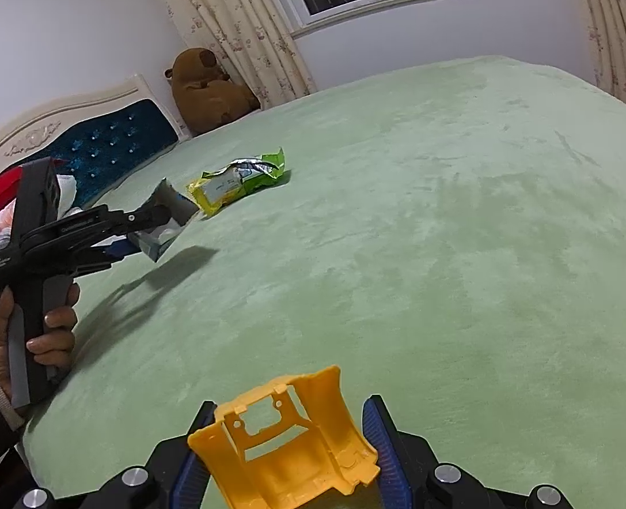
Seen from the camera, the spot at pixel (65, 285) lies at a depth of 0.26 m.
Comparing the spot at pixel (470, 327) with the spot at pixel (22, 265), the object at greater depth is the spot at pixel (22, 265).
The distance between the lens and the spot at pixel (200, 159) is 1.05 m.
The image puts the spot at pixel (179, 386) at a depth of 0.18 m.
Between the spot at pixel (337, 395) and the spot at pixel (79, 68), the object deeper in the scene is the spot at pixel (79, 68).
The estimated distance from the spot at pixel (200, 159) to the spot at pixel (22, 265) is 0.90 m.
